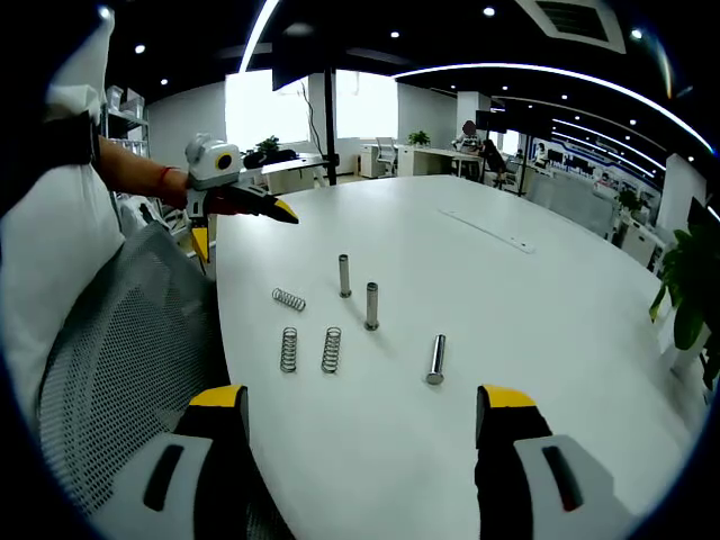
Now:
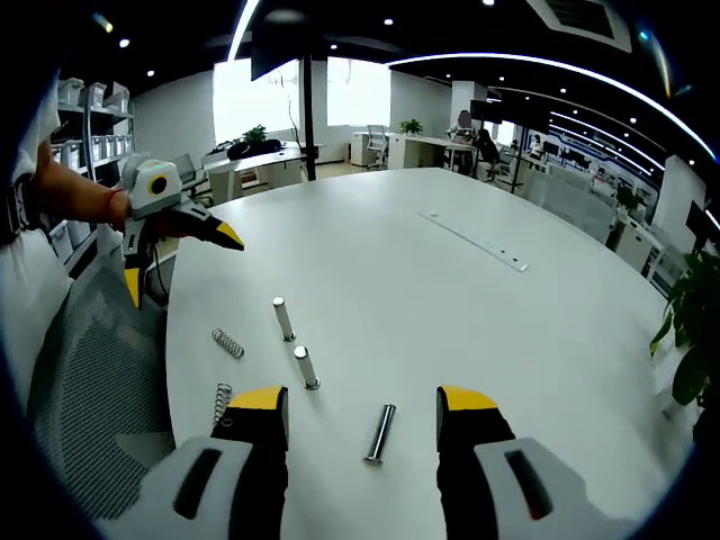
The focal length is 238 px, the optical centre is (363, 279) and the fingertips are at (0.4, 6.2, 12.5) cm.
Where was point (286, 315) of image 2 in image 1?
[347, 270]
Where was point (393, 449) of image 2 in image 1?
[448, 366]
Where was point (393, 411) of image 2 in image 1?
[443, 339]
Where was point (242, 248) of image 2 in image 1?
[297, 221]
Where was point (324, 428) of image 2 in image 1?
[387, 357]
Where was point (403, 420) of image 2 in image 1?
[452, 347]
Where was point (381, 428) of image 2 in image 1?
[437, 350]
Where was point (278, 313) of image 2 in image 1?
[341, 266]
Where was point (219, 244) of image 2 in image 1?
[275, 218]
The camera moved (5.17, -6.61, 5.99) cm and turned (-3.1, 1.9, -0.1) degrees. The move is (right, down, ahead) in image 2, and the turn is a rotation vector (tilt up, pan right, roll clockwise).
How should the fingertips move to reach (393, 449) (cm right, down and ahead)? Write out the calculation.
Same point in image 1: (448, 366)
Lens distortion: too large to triangulate
Estimated depth ≈ 16.8 cm
Right of the camera ≈ 2.6 cm
Down from the camera ≈ 14.8 cm
Offset = (right, down, depth) - fingertips = (2.6, 14.8, 16.8) - (0.4, 6.2, 12.5) = (2.2, 8.6, 4.3) cm
Is that point where the fingertips would close? no
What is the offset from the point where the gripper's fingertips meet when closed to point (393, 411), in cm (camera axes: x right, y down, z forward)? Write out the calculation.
Same point in image 1: (443, 339)
Lens distortion: too large to triangulate
Estimated depth ≈ 19.2 cm
Right of the camera ≈ 2.7 cm
Down from the camera ≈ 12.0 cm
Offset = (right, down, depth) - fingertips = (2.7, 12.0, 19.2) - (0.4, 6.2, 12.5) = (2.3, 5.8, 6.7) cm
Is that point where the fingertips would close? no
